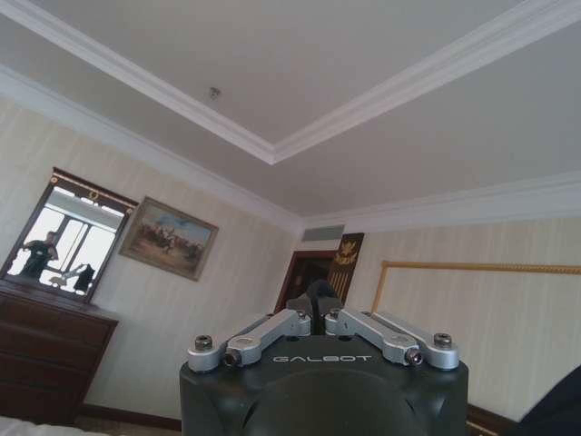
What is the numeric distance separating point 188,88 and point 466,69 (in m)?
1.843

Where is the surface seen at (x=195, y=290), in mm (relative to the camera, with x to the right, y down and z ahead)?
(-967, 674, 3618)

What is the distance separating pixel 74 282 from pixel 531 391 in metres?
3.314

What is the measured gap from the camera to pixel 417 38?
1555 mm

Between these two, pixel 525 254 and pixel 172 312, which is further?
pixel 172 312

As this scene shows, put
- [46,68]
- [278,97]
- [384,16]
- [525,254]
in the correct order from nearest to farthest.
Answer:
1. [384,16]
2. [525,254]
3. [278,97]
4. [46,68]

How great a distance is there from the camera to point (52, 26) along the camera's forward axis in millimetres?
2278

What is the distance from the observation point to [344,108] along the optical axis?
2167 millimetres

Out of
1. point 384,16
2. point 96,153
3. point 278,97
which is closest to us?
point 384,16

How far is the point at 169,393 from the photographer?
3.413 m

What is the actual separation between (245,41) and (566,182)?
1888 mm

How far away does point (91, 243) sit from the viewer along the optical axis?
3.145 metres

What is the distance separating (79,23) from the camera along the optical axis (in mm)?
2224

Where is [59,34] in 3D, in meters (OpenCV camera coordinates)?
(-1.502, -1.227, 2.305)

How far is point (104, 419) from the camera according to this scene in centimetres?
305.3

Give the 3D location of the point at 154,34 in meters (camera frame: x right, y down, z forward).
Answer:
(-0.801, -1.110, 2.086)

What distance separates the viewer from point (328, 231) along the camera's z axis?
374.5cm

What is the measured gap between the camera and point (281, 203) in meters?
3.959

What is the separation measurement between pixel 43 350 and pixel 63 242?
2.972 ft

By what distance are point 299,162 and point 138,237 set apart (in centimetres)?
170.5

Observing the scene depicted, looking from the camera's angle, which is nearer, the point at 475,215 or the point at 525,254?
the point at 525,254

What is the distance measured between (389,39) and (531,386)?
5.764ft

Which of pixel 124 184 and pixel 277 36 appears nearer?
pixel 277 36
